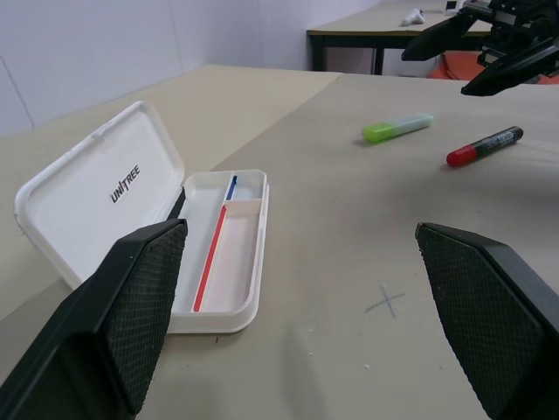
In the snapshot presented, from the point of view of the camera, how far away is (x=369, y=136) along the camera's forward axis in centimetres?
44.9

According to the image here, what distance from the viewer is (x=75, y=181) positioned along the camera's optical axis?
21.4cm

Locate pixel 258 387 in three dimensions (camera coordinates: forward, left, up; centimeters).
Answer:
(18.8, 1.1, -9.7)

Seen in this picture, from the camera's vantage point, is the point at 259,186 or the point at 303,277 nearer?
the point at 303,277

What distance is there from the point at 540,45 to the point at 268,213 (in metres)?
0.259

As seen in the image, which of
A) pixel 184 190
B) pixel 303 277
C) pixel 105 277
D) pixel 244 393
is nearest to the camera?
pixel 105 277

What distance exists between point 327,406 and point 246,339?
6.2cm

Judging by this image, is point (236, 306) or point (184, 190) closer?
point (236, 306)

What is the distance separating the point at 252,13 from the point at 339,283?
0.951 meters

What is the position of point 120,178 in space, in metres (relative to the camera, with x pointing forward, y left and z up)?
(0.259, 0.119, 0.025)

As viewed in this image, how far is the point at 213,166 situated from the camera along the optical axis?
43.0cm

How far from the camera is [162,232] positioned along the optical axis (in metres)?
0.087

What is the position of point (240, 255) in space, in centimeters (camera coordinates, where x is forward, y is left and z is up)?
(27.6, 3.0, -3.5)

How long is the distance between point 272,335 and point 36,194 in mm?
156

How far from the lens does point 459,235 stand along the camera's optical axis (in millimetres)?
83

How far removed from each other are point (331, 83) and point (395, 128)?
35.2 cm

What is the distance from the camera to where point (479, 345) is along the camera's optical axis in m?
0.072

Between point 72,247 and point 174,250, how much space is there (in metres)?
0.143

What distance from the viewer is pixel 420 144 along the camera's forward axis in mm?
441

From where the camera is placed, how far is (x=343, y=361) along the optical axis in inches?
7.71

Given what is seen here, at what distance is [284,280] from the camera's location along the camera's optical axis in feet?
0.822

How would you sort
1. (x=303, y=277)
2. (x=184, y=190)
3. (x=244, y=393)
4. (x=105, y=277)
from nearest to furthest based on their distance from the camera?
(x=105, y=277) → (x=244, y=393) → (x=303, y=277) → (x=184, y=190)

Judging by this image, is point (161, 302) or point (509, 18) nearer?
point (161, 302)
